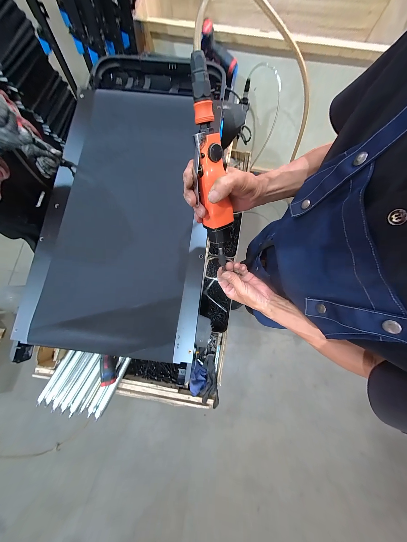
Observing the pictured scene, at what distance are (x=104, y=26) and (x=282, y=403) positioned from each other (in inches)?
89.57

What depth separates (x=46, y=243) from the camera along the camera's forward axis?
1.626 ft

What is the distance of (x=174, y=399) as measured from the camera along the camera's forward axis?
0.692 metres

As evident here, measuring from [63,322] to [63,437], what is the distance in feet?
4.620

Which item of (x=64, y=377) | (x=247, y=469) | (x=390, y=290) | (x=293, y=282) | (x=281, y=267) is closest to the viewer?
(x=390, y=290)

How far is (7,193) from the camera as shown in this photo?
596 millimetres

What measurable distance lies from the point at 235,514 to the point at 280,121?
2.334 meters

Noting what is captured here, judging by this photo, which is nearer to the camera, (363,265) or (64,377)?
(363,265)

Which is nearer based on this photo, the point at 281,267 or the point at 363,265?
the point at 363,265

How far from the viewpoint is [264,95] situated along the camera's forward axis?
99.2cm

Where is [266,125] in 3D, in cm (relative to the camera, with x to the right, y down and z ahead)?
(42.0, -97.6, 115.8)

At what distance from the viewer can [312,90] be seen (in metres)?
0.941

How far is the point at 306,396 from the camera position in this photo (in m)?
1.275

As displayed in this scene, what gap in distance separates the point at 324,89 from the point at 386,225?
4.259 feet

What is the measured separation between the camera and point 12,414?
50.92 inches

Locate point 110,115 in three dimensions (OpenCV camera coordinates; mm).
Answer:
(-290, -490, 542)

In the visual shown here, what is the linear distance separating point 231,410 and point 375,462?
95.1cm

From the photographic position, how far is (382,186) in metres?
0.180

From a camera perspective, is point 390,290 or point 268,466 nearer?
point 390,290

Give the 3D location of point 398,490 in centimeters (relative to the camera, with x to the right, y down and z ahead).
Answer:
(121.3, 137.1, 107.6)

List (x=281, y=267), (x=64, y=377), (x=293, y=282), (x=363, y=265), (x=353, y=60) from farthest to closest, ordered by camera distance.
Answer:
(x=353, y=60)
(x=64, y=377)
(x=281, y=267)
(x=293, y=282)
(x=363, y=265)

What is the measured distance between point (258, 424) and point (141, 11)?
2.442m

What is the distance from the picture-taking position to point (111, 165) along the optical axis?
53.3 centimetres
